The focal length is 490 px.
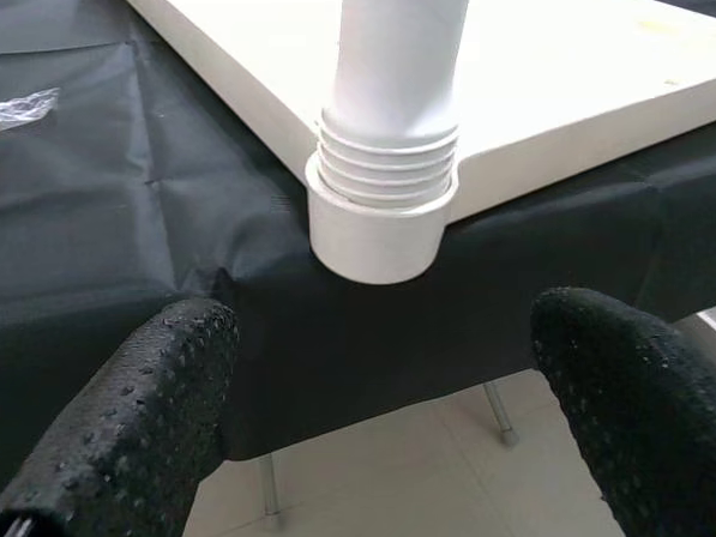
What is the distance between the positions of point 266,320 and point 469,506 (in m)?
0.76

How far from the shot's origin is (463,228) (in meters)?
0.20

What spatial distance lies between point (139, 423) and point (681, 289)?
0.29m

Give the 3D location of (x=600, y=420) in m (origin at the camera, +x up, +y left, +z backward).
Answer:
(-0.025, -0.039, -0.078)

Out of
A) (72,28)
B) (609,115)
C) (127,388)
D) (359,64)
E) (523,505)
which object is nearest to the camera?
(127,388)

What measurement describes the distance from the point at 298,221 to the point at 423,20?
0.08m

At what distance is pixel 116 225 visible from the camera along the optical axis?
0.18m

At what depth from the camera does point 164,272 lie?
0.17 meters

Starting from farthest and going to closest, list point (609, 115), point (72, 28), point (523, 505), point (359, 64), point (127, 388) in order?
point (523, 505) > point (72, 28) > point (609, 115) > point (359, 64) > point (127, 388)

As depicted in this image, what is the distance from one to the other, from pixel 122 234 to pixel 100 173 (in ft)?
0.15

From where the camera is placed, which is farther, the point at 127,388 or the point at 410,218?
the point at 410,218

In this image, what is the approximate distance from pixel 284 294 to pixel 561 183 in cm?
14.4

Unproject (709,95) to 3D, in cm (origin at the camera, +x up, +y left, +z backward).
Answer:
(9.2, -18.7, -25.9)

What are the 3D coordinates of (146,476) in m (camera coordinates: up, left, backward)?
(-0.027, 0.027, -0.061)

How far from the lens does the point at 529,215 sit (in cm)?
21.4

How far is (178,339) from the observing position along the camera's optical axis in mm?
75

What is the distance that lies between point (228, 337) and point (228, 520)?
2.662 ft

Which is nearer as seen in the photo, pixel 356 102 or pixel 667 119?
pixel 356 102

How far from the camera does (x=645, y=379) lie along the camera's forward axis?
2.74 inches

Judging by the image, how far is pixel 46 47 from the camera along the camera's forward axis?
30.2 centimetres

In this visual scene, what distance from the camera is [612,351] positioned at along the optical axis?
77 mm

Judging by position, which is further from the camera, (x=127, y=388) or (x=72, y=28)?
(x=72, y=28)

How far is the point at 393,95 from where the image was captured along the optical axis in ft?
0.47
